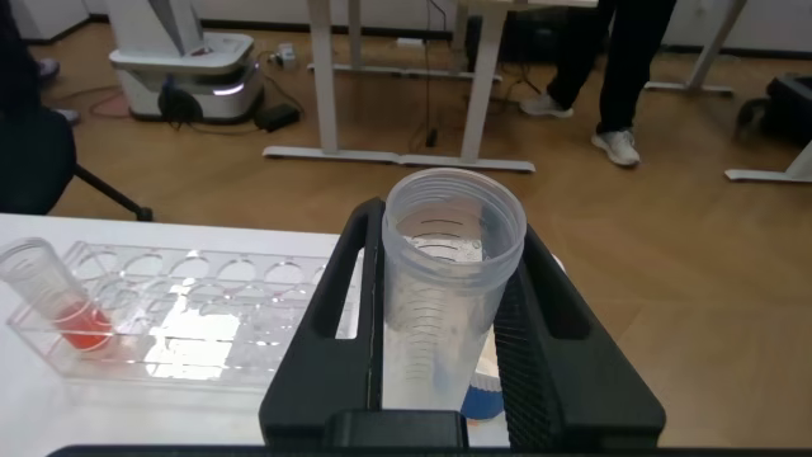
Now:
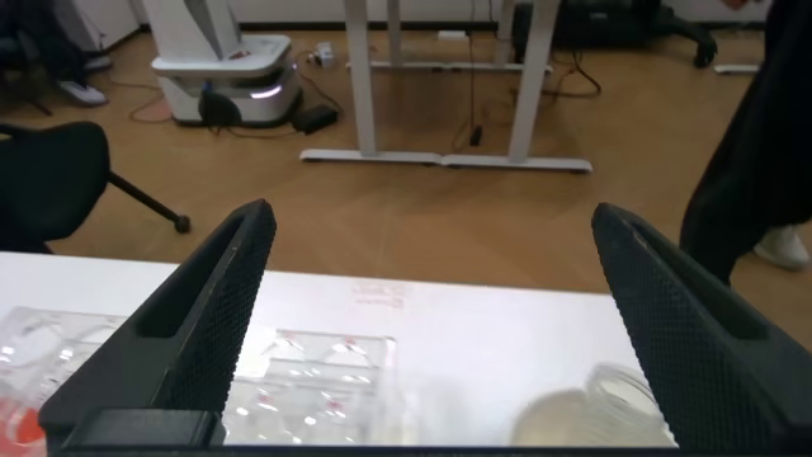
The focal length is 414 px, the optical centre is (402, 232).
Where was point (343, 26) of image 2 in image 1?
[307, 28]
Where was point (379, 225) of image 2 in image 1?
[341, 218]
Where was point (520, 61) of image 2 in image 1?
[472, 70]
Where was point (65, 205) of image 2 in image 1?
[35, 190]
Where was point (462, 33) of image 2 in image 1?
[419, 41]
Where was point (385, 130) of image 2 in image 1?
[346, 130]
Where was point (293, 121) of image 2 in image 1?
[256, 118]
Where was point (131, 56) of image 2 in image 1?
[80, 47]
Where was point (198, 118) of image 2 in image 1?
[158, 113]
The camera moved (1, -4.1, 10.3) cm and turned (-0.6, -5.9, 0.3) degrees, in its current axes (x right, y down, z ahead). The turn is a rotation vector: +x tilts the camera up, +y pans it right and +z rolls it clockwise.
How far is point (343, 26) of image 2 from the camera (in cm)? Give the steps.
Match in image 1: (307, 28)
Lens distortion: small
With the camera's turn undone = (307, 28) rotated by (0.6, 5.9, -0.3) degrees = (350, 27)
Disparity in x = 350 - 343 = 7 px, too small to triangulate
Depth by eye ≈ 292.0 cm
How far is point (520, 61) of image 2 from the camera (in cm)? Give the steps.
Match in image 1: (472, 70)
Lens distortion: small
With the camera's turn undone = (472, 70) rotated by (0.6, 5.9, -0.3) degrees = (516, 61)
Disparity in x = 516 - 520 = -4 px, too small to triangulate
Depth by eye ≈ 236.4 cm
